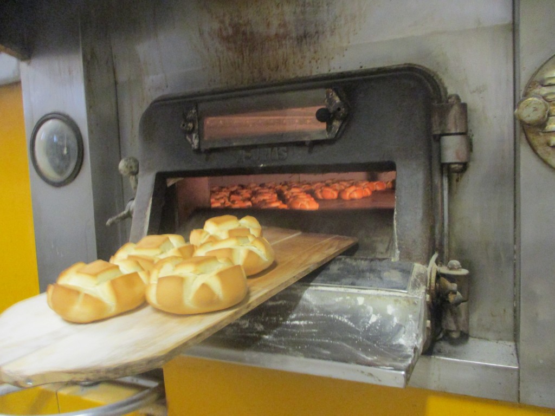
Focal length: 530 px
Operator: Does the metal latch near (450, 297) measure wider than 30 millimetres across? Reply YES or NO.
Robot: YES.
Operator: How long do you think the oven opening is? Roughly is fine. Don't use digits.
Robot: Five hundred seven millimetres.
Operator: Estimate the physical length of the metal latch near (450, 297) from the picture. Roughly is fine. Don't use digits.
Robot: One hundred forty-two millimetres.
